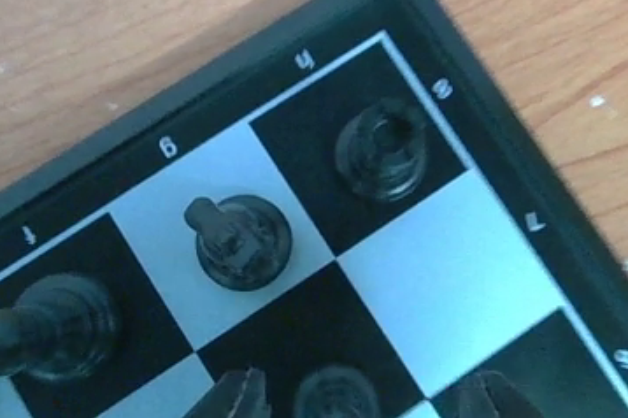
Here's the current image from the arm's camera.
### Pick the farther one: the knight at (241, 241) or the small black pawn at (339, 411).
small black pawn

### How broad is the rook at (383, 148)? Use mm. Number only.
18

### Say which is nearer to the lens: the bishop at (48, 329) or the rook at (383, 148).
bishop

